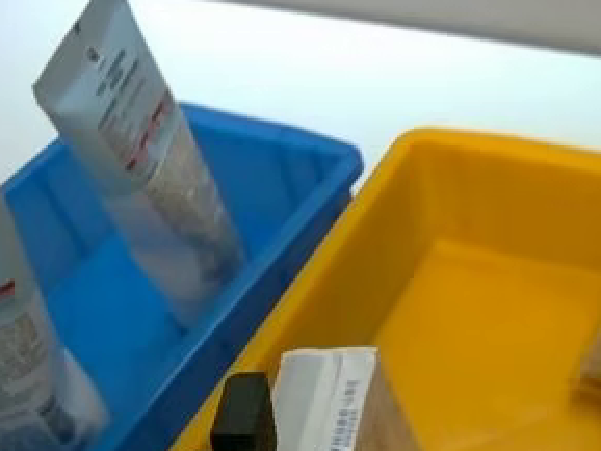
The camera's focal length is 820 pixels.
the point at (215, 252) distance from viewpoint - 40.5 centimetres
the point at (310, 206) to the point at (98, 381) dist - 15.2 centimetres
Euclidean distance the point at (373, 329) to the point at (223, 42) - 34.5 centimetres
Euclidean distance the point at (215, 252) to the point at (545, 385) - 17.0 centimetres
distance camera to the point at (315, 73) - 61.5 centimetres
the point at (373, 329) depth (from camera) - 41.1 centimetres
